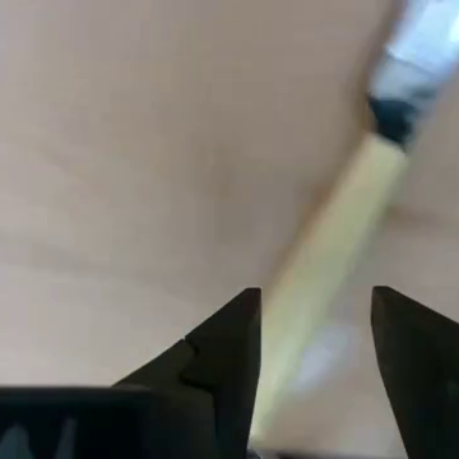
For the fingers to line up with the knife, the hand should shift 0.032 m to the right.
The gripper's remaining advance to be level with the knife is 0.021 m.
